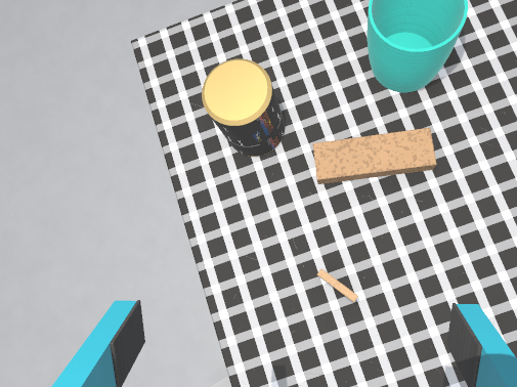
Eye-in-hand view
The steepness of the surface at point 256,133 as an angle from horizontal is 90 degrees.
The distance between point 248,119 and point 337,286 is 20.1 centimeters.
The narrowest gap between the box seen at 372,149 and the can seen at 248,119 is 4.1 centimeters.
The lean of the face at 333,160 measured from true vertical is 90 degrees.
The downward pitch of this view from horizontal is 73 degrees.
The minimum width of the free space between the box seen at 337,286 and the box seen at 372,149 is 10.3 centimeters.
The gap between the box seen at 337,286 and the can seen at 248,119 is 15.7 centimeters.
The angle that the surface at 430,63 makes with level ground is 88 degrees.
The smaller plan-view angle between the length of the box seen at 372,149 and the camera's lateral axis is 5 degrees.
